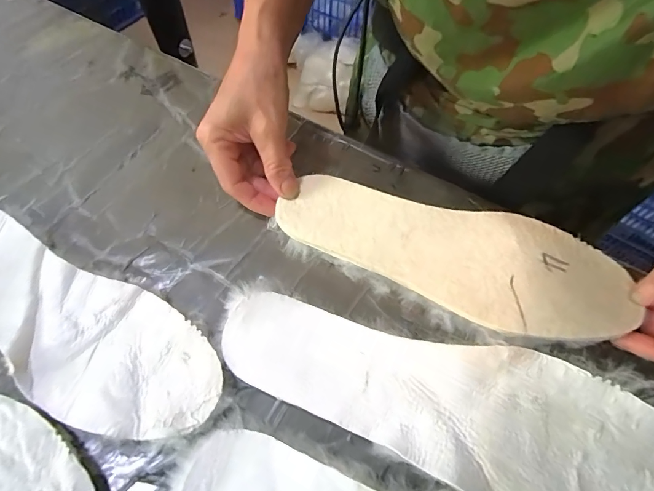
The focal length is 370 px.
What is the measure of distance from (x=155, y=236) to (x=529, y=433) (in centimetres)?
28.7

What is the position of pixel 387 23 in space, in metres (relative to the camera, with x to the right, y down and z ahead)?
(0.054, -0.203, 0.348)

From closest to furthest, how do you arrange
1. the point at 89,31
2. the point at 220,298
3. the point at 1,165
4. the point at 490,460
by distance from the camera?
the point at 490,460
the point at 220,298
the point at 1,165
the point at 89,31

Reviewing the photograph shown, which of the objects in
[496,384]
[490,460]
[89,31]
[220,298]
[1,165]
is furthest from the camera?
[89,31]

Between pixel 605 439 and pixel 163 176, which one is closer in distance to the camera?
pixel 605 439

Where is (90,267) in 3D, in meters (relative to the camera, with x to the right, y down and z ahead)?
(-0.180, 0.017, 0.271)

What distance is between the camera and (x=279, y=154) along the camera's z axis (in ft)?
0.92

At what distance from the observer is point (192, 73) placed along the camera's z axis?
39.3 centimetres

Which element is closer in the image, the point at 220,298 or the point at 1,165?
the point at 220,298

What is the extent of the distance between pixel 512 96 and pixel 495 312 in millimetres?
132

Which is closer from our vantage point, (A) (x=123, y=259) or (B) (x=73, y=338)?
(B) (x=73, y=338)

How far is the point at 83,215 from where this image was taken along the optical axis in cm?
30.0

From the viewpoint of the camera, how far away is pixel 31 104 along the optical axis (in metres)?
0.36

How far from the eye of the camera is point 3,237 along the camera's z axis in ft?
0.88

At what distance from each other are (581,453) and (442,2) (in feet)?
0.81

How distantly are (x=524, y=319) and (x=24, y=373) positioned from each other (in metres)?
0.32

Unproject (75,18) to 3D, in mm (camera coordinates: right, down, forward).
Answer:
(-309, -278, 435)

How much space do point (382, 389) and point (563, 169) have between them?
0.23m

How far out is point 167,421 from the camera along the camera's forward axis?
214 millimetres

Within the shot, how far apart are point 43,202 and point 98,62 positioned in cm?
19.2

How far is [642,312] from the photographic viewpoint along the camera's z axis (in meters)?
0.26

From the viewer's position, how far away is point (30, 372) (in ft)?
0.73

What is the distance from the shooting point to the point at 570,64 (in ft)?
0.62
